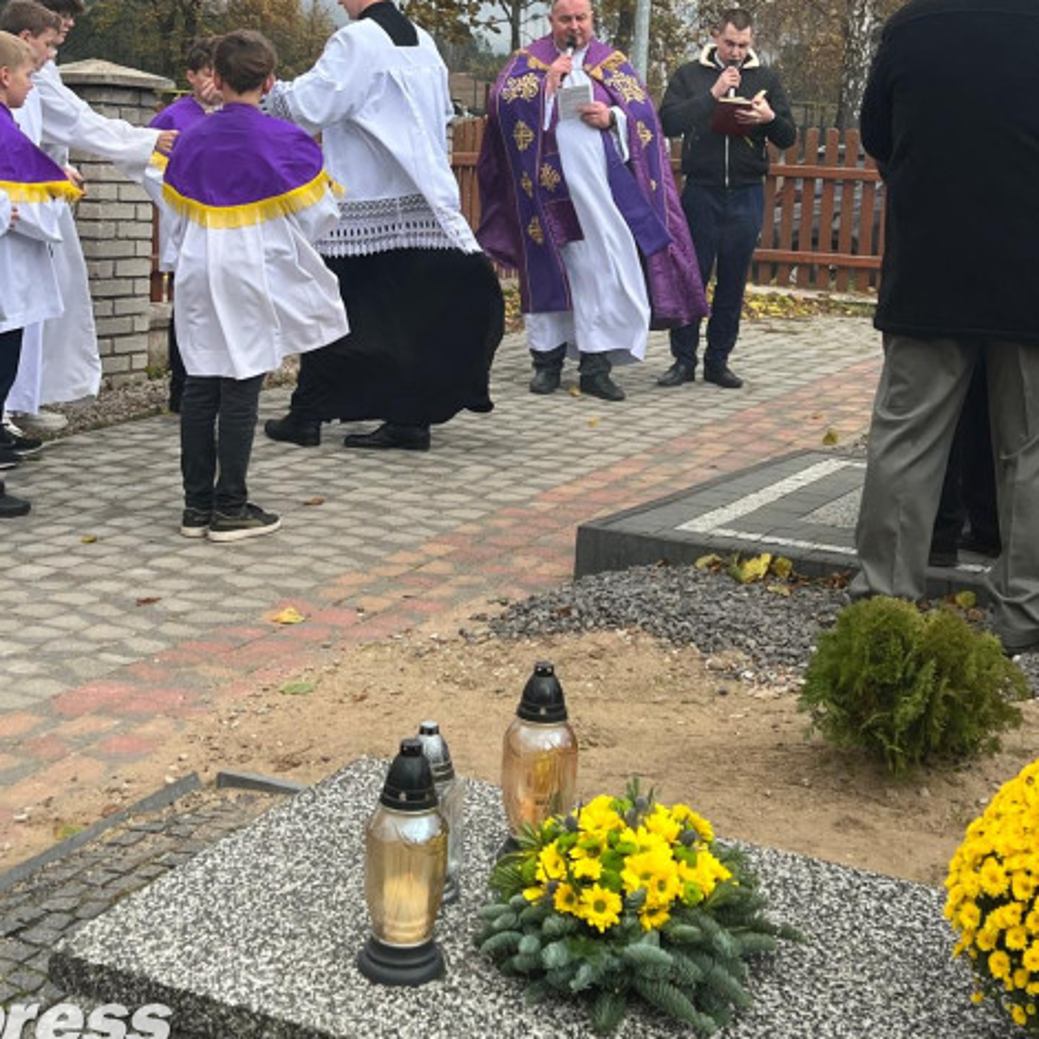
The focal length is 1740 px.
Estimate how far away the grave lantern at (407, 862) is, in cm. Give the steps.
Opposite edges: (407, 738), (399, 986)
True size: about 39.7 cm
Size in the image = sqrt((407 - 399)^2 + (986 - 738)^2) = 248 px
Depth = focal length * true size / size in the image = 1740 * 39.7 / 248 = 278.5 cm
